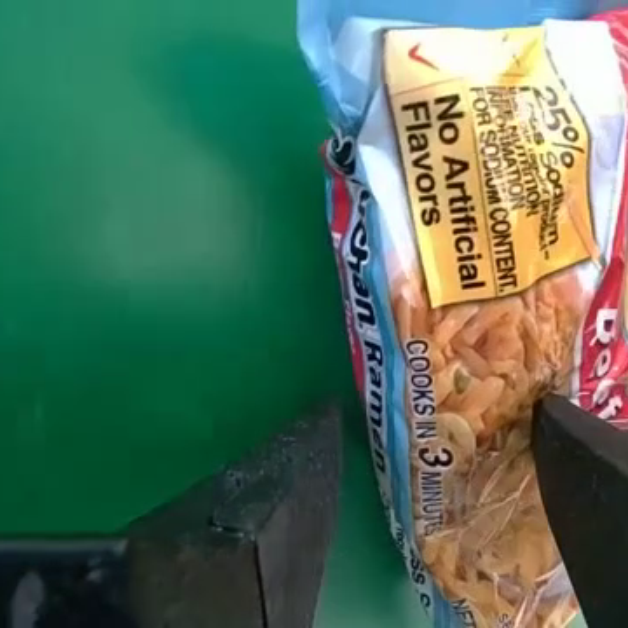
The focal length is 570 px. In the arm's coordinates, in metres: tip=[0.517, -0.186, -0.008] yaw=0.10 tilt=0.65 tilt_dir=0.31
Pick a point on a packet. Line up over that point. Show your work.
Packet: at (520, 262)
Spot straight below the gripper: (437, 418)
Offset right in the picture ≈ 0.000 m
Offset up in the picture ≈ 0.032 m
Picture right, in the arm's axes = (cos(yaw), sin(yaw)) = (cos(0.10), sin(0.10)) = (0.995, 0.100)
Picture up, in the arm's axes = (-sin(yaw), cos(yaw)) = (-0.100, 0.995)
Move = offset right × picture right + offset up × picture up = 0.000 × (0.995, 0.100) + 0.032 × (-0.100, 0.995) = (-0.003, 0.032) m
New position = tip + move = (0.517, -0.186) + (-0.003, 0.032) = (0.514, -0.154) m
Distance to move = √((-0.003)² + 0.032²) = 0.032 m
Lined up already (within 0.02 m)? 0.032 ≥ 0.02, so no
